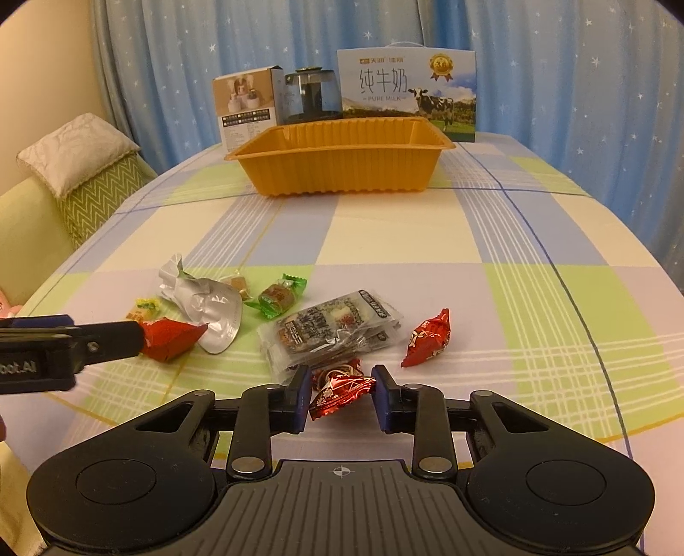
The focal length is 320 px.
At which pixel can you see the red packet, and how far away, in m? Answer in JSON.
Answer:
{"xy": [171, 338], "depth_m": 0.189}

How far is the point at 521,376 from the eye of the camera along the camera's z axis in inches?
6.66

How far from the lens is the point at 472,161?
0.465 m

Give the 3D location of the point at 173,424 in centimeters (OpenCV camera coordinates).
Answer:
(-4.7, 3.6, 7.5)

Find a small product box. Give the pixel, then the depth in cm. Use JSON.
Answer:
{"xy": [246, 107], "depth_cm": 57.2}

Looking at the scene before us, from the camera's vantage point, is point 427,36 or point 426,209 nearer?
point 426,209

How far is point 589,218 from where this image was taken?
12.18 inches

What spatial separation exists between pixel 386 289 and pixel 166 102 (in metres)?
1.365

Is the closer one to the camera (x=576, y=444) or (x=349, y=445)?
(x=576, y=444)

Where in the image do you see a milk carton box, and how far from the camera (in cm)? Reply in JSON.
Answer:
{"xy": [406, 92], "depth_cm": 52.9}

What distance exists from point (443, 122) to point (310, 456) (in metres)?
0.637

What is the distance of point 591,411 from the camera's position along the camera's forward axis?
139 mm

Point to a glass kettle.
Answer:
(312, 94)

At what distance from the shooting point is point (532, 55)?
0.510 m

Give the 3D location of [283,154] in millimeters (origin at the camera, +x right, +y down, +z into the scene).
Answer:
(-66, -160, 332)

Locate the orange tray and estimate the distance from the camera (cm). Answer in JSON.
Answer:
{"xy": [342, 171], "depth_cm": 35.5}

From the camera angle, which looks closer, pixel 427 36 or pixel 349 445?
pixel 349 445

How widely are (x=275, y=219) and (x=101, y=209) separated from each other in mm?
1063

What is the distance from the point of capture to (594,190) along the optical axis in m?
0.639

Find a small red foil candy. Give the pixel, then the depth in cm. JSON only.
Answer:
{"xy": [338, 396], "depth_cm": 13.1}

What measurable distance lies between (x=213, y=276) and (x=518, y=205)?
1.169 feet

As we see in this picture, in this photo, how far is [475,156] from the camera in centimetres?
48.8

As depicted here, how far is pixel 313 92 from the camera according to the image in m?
0.563
